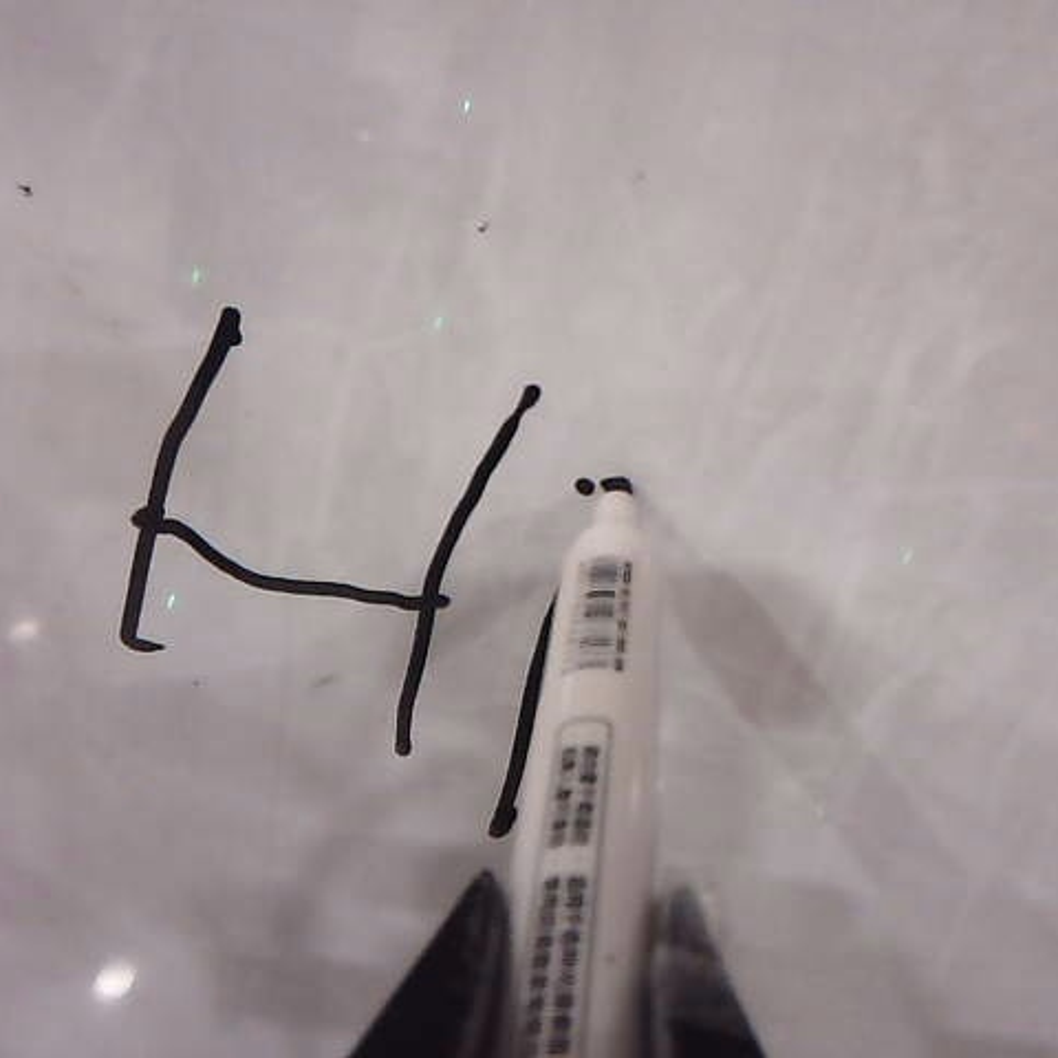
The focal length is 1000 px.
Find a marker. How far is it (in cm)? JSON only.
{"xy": [585, 843], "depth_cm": 10.0}
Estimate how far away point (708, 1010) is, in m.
0.079
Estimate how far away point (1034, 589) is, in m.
0.169
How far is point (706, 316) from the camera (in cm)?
16.2
